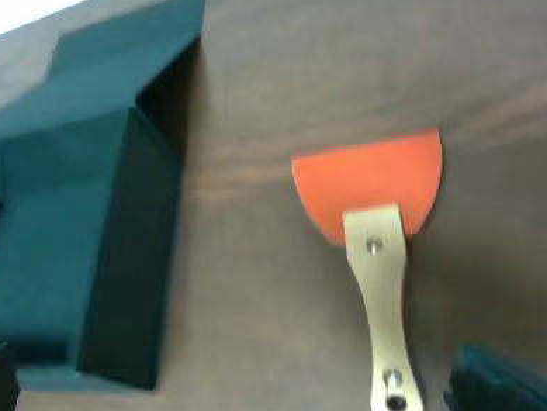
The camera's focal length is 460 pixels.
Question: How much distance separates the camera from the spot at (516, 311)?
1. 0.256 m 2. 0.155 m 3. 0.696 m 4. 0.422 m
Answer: 1

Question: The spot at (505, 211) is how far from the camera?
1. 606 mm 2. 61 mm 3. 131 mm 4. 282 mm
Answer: 4

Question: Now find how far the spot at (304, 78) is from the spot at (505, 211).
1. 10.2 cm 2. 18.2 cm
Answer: 2

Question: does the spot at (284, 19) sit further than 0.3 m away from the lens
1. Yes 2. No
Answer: 1

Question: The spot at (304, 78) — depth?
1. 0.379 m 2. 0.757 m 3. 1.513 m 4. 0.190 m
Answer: 1

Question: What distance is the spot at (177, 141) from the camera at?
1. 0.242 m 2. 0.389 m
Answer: 2

